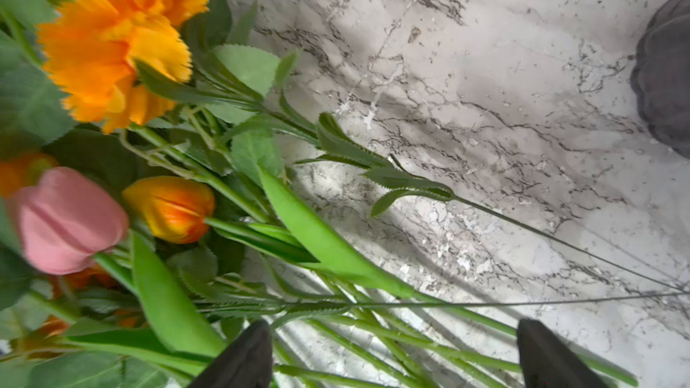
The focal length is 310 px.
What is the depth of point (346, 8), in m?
0.202
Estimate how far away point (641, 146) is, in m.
0.197
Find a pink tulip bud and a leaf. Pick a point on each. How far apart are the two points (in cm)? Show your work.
Pink tulip bud: pixel (68, 219), depth ~ 12.9 cm
Leaf: pixel (29, 119), depth ~ 14.3 cm
Offset across the image ~ 5.3 cm
Depth offset = 14.3 - 12.9 = 1.4 cm
Distance = sqrt(offset across the image**2 + depth offset**2) = sqrt(5.3**2 + 1.4**2) = 5.5 cm
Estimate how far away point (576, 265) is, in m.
0.203
